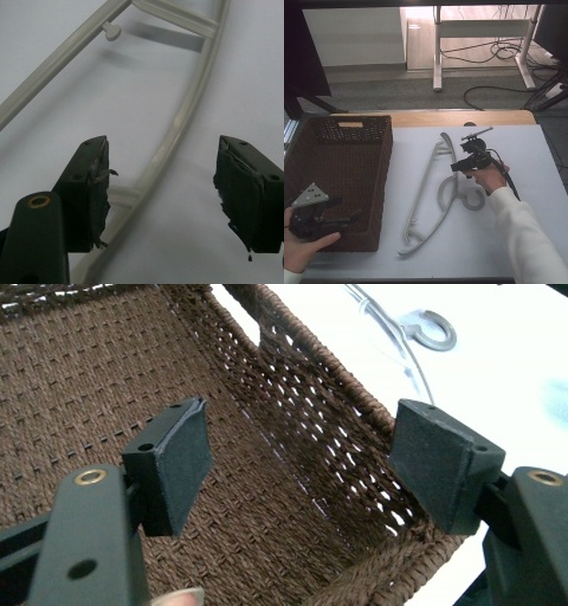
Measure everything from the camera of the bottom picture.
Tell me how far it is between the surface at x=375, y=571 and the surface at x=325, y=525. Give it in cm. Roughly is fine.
~10 cm

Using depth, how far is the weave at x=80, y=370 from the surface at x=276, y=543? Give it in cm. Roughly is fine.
~23 cm

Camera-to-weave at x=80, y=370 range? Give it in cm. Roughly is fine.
~26 cm

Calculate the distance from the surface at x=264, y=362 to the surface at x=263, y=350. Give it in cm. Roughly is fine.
~1 cm

